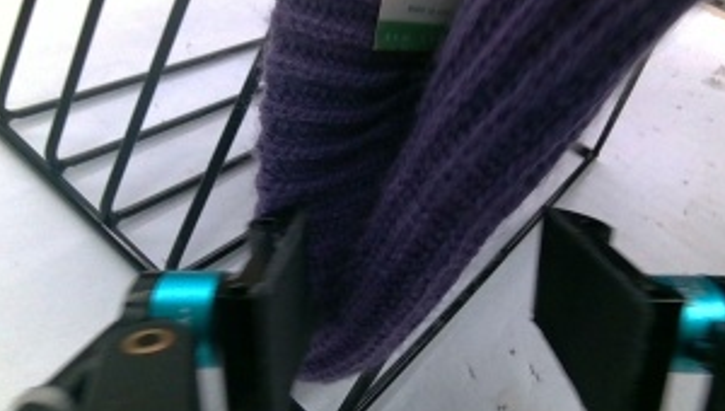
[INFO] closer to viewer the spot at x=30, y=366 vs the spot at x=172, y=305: The spot at x=172, y=305
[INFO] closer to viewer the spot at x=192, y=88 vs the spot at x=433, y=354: The spot at x=433, y=354
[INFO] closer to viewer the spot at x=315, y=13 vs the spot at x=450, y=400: The spot at x=315, y=13
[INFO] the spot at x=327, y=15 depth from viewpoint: 3.5 inches
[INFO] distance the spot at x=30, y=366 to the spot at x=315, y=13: 4.4 inches
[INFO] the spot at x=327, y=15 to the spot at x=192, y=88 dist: 6.1 inches
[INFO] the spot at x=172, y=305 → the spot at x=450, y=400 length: 3.9 inches
